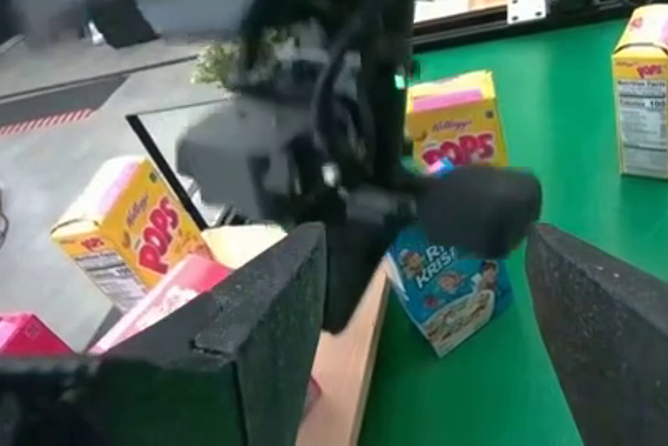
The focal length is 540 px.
**Question:** how far left-right is the yellow box at <648, 57> relative to the hand
Answer in cm. Roughly is fine. Number only. Positive means right.
**Answer:** 19

**Question:** Which side would I find the blue cereal box at <452, 288> on relative to my fingers, left or right?
**Answer:** right

**Question:** Determine the axial distance between the fingertips and the blue cereal box at <452, 288>. Answer in cm. Roughly is fine. Number only.
**Answer:** 21

**Question:** As seen by the hand camera, should the hand move up or down to line up on the blue cereal box at <452, 288>?
**Answer:** down

**Question:** What is the projected distance from the fingertips to the yellow box at <648, 57> along the approach direction (cm)? Roughly is fine. Number only.
**Answer:** 29

